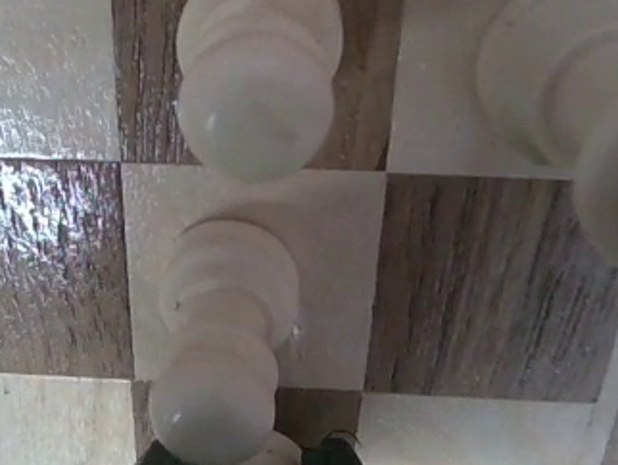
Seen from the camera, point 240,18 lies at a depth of 6.4 centimeters.
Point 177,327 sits 7.8 centimeters from the camera.
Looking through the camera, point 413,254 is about 8.9 centimeters away.
